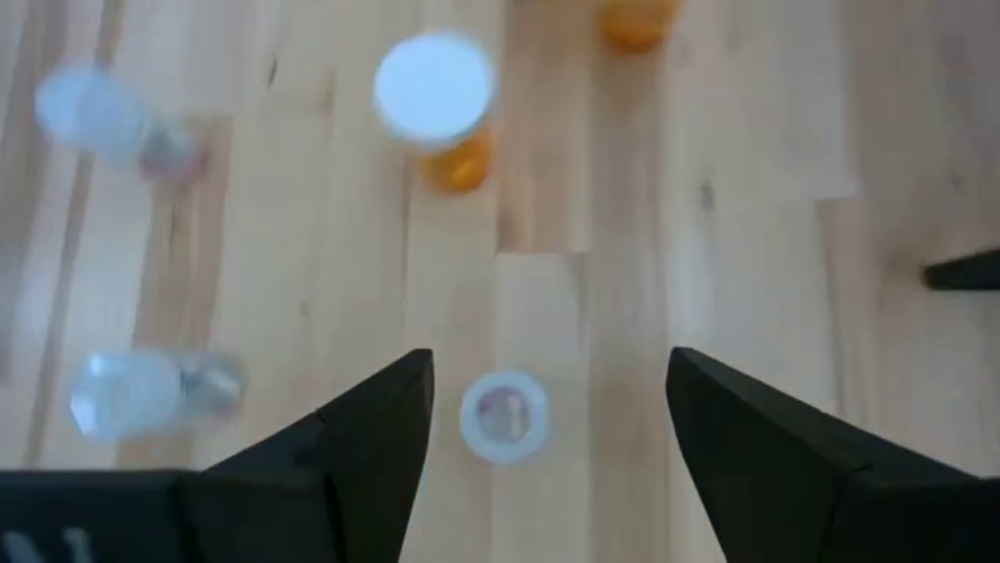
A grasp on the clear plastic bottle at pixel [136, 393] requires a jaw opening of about 3 cm.
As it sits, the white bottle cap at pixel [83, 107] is 6 cm tall.
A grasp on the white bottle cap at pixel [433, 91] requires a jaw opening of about 5 cm.
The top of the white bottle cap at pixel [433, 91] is 7 cm above the table.
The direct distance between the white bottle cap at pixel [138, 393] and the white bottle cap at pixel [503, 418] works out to 15 cm.
